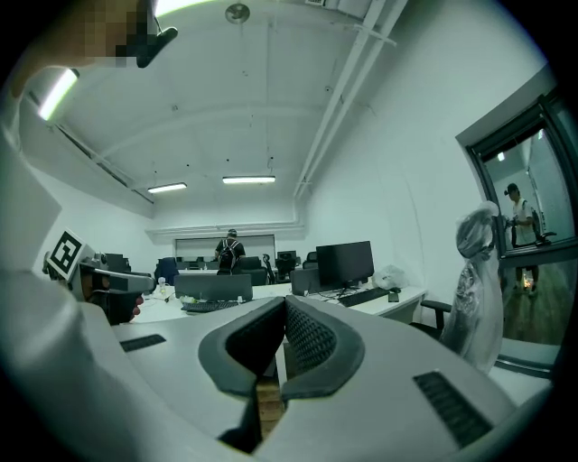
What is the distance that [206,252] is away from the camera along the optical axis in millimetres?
4135

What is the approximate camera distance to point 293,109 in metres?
1.773

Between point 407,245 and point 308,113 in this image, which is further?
point 308,113

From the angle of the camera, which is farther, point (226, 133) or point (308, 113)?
point (226, 133)

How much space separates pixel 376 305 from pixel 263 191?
4099mm

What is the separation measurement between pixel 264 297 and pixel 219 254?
1.583 meters

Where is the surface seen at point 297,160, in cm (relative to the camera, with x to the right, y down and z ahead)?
(25.9, -171.4, 313.7)

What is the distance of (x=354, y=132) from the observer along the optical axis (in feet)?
5.225

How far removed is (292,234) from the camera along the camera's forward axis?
4.411 meters

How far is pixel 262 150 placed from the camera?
274.8 centimetres

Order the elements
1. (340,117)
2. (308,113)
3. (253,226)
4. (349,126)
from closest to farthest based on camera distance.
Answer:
(340,117)
(349,126)
(308,113)
(253,226)

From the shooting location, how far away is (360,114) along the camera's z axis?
4.478ft

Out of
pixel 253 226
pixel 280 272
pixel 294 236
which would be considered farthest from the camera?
pixel 294 236

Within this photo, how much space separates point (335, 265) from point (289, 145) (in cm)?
265.0

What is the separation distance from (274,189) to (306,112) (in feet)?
8.648

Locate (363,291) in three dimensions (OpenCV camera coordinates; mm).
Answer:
(708, 572, 1103)

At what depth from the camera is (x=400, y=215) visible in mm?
1097

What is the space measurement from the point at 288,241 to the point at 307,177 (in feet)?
6.927

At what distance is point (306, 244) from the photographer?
4397 millimetres

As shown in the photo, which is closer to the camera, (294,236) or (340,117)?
(340,117)

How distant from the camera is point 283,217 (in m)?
4.167

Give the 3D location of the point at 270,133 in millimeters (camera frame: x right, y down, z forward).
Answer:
(-323, -1882, 2319)

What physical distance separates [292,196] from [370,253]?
336.8 cm
